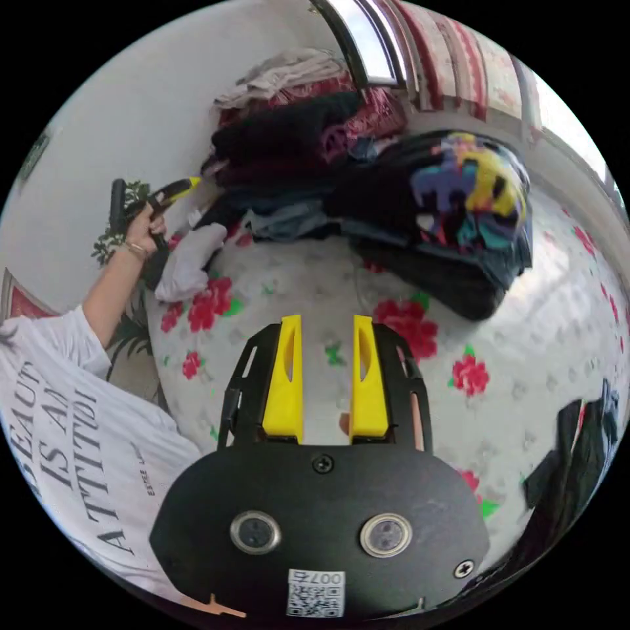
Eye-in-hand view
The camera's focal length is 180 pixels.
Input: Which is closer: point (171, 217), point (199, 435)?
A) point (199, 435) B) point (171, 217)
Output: A)
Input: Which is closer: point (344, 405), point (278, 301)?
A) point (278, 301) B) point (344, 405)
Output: B)
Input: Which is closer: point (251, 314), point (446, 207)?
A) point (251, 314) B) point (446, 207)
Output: B)
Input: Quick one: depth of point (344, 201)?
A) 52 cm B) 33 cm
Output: B)
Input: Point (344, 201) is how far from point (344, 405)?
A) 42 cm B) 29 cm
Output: A)
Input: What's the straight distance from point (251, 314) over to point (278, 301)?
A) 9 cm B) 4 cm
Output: A)
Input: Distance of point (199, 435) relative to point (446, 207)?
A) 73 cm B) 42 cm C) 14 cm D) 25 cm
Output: A)
